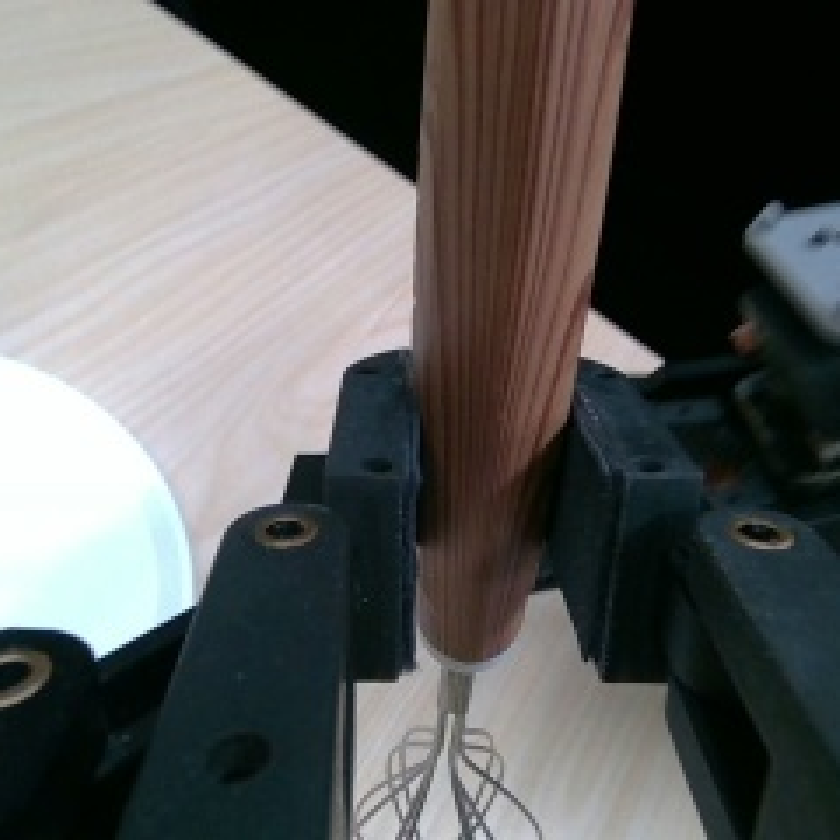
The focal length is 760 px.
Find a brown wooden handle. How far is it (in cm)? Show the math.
Pixel: (512, 299)
Edge pixels: (413, 321), (584, 333)
Size in the image = √((584 − 413)² + (333 − 321)²) = 171 px
Physical size ≈ 2.0 cm
Distance from the camera = focal length × physical size / size in the image = 760 × 2.0 / 171 = 8.9 cm
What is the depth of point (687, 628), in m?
0.078
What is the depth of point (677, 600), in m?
0.080
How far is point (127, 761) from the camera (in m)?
0.064
